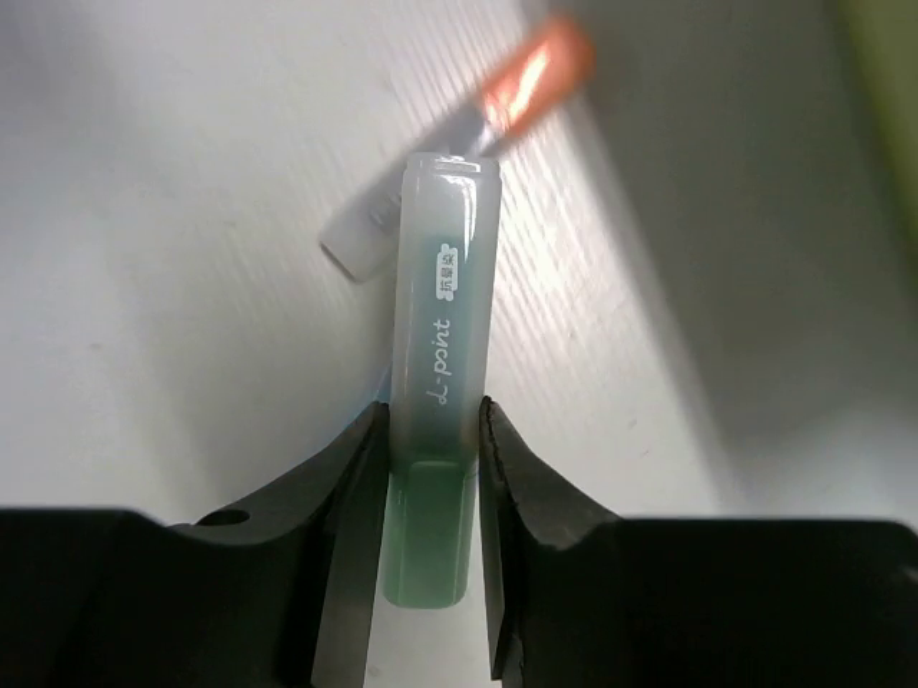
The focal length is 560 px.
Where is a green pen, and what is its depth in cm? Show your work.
Location: (451, 194)
Opposite edges: (422, 606), (454, 156)
Size in the image = √((454 - 422)² + (606 - 156)²) = 451 px
Actual size ≈ 10.9 cm
Depth = focal length × actual size / size in the image = 560 × 10.9 / 451 = 13.5 cm
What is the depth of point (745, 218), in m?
0.22
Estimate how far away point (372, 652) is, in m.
0.23
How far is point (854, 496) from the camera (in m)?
0.24
